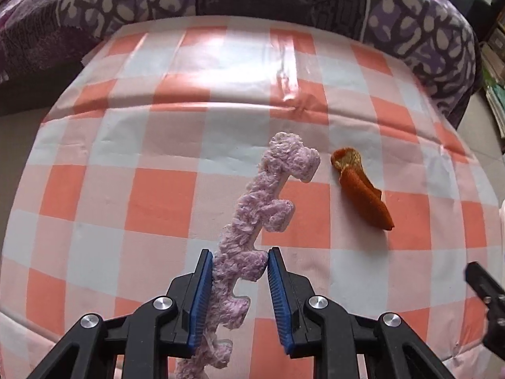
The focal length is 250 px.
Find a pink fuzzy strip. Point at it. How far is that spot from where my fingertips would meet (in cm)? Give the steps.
Where the fingertips would meet: at (240, 260), depth: about 13.1 cm
Pink fuzzy strip: at (265, 208), depth: about 12.1 cm
Forward = object depth - fingertip depth = 12.1 - 13.1 = -1.0 cm
Right of the fingertips: about 1.3 cm
Down from the fingertips: about -2.9 cm
Straight-line distance = sqrt(forward^2 + right^2 + down^2) = sqrt((-1.0)^2 + 1.3^2 + (-2.9)^2) = 3.3 cm
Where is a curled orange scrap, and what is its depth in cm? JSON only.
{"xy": [365, 200], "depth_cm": 17.7}
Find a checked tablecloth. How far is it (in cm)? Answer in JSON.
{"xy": [166, 192], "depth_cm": 19.7}
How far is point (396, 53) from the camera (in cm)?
29.3
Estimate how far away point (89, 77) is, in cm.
24.5
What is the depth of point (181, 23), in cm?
28.2
